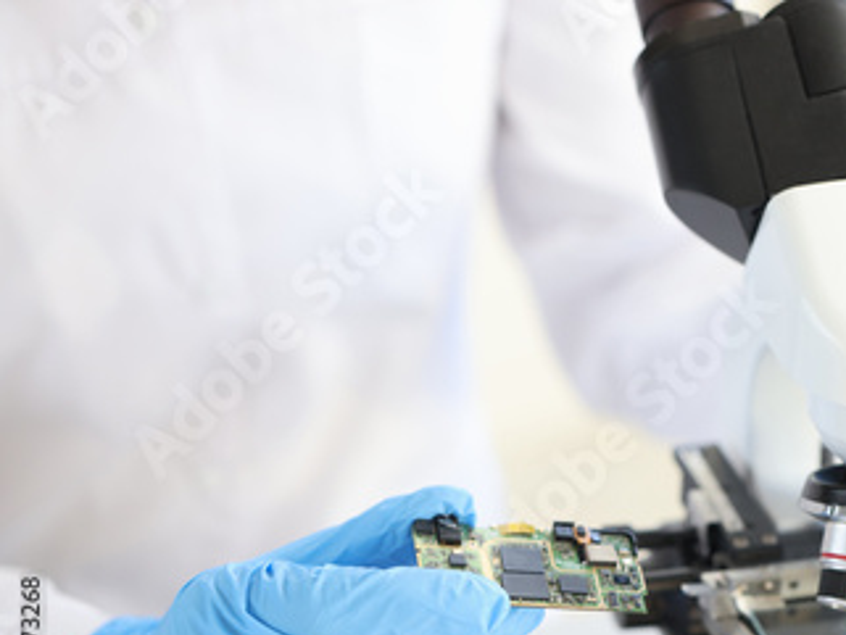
[request] What is the Euclidean distance between the circuit board chip at pixel (541, 562) and the surface at (557, 230) (inches)? Digits only.
[reply] 14.0
[request] Find the distance between the circuit board chip and the camera. Answer in inches. Digits only.
[reply] 26.1
[request] Give me the range from the camera to the surface at (557, 230). Answer in inches. Digits only.
[reply] 39.0
[request] From the camera's point of view, is the surface at (781, 156) or the surface at (581, 220) farther away?
[reply] surface at (581, 220)
[request] Please tell me the depth of the surface at (515, 177) as seen from the camera. Answer in inches. Digits only.
[reply] 39.1
